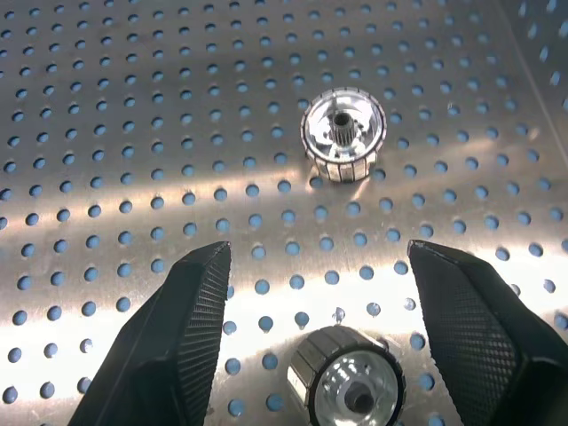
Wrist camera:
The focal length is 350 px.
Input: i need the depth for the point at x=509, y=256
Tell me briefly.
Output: Roughly 7.3 in.
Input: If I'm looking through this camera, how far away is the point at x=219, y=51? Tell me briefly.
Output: Roughly 9.5 in from the viewpoint.
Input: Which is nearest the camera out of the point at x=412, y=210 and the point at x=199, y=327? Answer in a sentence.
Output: That would be the point at x=199, y=327.
